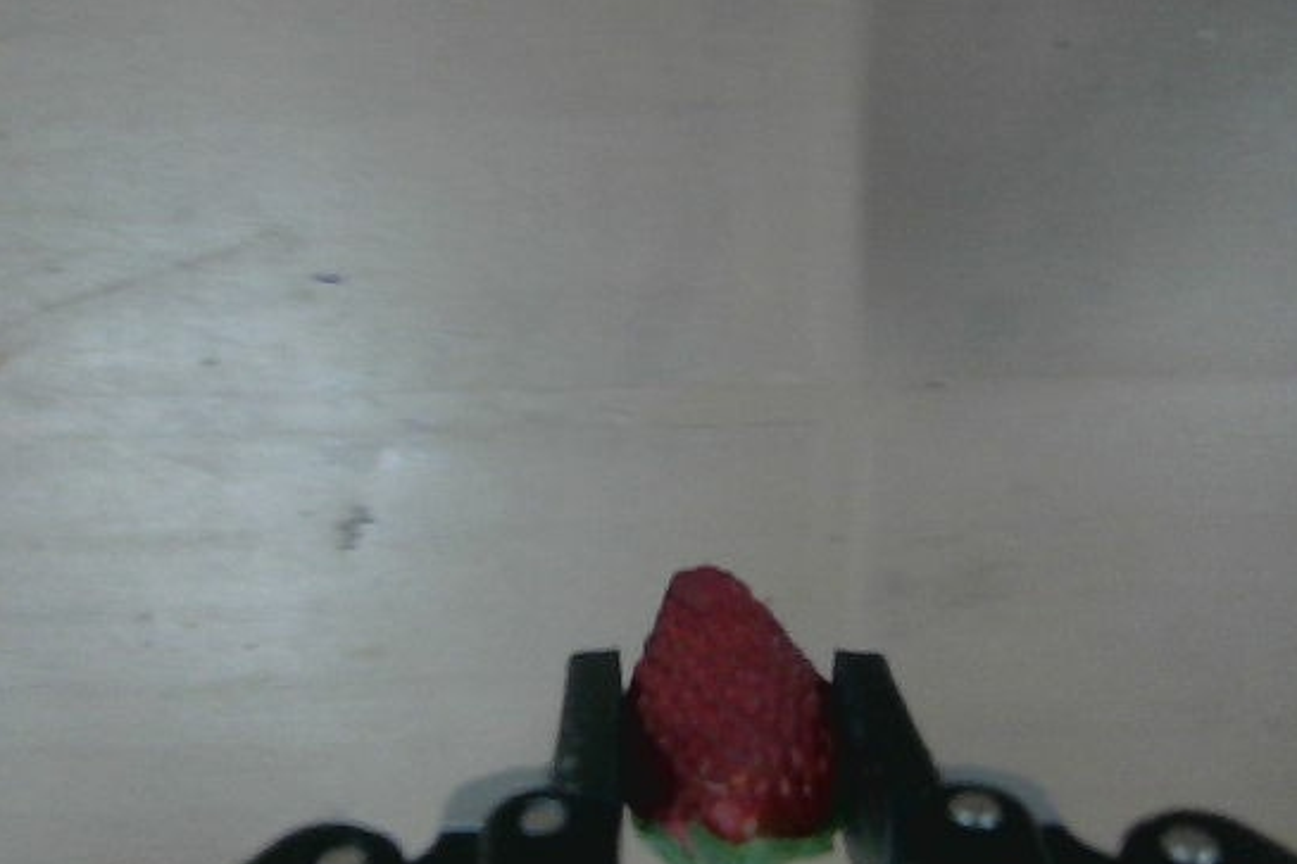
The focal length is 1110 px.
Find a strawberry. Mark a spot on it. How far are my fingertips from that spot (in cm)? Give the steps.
Where the fingertips would meet: at (727, 725), depth ~ 16.0 cm
Strawberry: at (727, 705), depth ~ 14.1 cm
Forward = object depth - fingertip depth = 14.1 - 16.0 = -1.9 cm
Right of the fingertips ~ -0.2 cm
Down from the fingertips ~ -0.9 cm
Total distance = sqrt(forward**2 + right**2 + down**2) = sqrt((-1.9)**2 + (-0.2)**2 + (-0.9)**2) = 2.1 cm
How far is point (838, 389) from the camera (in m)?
0.26
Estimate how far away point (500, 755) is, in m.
0.28
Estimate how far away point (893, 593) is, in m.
0.27
